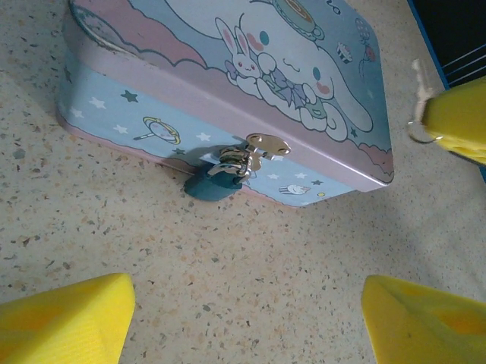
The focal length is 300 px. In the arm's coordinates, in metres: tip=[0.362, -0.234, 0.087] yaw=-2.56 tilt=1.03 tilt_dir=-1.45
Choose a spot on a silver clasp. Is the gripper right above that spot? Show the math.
Silver clasp: at (257, 147)
Going straight down, the gripper lands at: (160, 294)
Gap right in the image ≈ 0.015 m
Gap up in the image ≈ 0.062 m
Image right, in the arm's axes = (cos(yaw), sin(yaw)) = (cos(-2.56), sin(-2.56)) = (-0.836, -0.549)
Image up, in the arm's axes = (-sin(yaw), cos(yaw)) = (0.549, -0.836)
Move = gap right × image right + gap up × image up = 0.015 × (-0.836, -0.549) + 0.062 × (0.549, -0.836) = (0.021, -0.060) m
Target = tip + move = (0.362, -0.234) + (0.021, -0.060) = (0.383, -0.294) m
Length of the move = √(0.021² + (-0.060)²) = 0.064 m
Lined up (within 0.02 m)? 0.064 ≥ 0.02, so no
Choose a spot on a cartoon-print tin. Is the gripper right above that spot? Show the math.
Cartoon-print tin: at (227, 45)
Going straight down, the gripper lands at: (160, 294)
Gap right in the image ≈ -0.012 m, ignoring height (the point only appears right of the landing spot because of the viewpoint)
Gap up in the image ≈ 0.093 m
Image right, in the arm's axes = (cos(yaw), sin(yaw)) = (cos(-2.56), sin(-2.56)) = (-0.836, -0.549)
Image up, in the arm's axes = (-sin(yaw), cos(yaw)) = (0.549, -0.836)
Move = gap right × image right + gap up × image up = -0.012 × (-0.836, -0.549) + 0.093 × (0.549, -0.836) = (0.061, -0.071) m
Target = tip + move = (0.362, -0.234) + (0.061, -0.071) = (0.423, -0.305) m
Length of the move = √(0.061² + (-0.071)²) = 0.094 m
Lined up (within 0.02 m)? 0.094 ≥ 0.02, so no
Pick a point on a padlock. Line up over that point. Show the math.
Padlock: at (211, 184)
Going straight down, the gripper lands at: (160, 294)
Gap right in the image ≈ 0.012 m
Gap up in the image ≈ 0.054 m
Image right, in the arm's axes = (cos(yaw), sin(yaw)) = (cos(-2.56), sin(-2.56)) = (-0.836, -0.549)
Image up, in the arm's axes = (-sin(yaw), cos(yaw)) = (0.549, -0.836)
Move = gap right × image right + gap up × image up = 0.012 × (-0.836, -0.549) + 0.054 × (0.549, -0.836) = (0.020, -0.052) m
Target = tip + move = (0.362, -0.234) + (0.020, -0.052) = (0.382, -0.286) m
Length of the move = √(0.020² + (-0.052)²) = 0.056 m
Already lined up (within 0.02 m)? 0.056 ≥ 0.02, so no
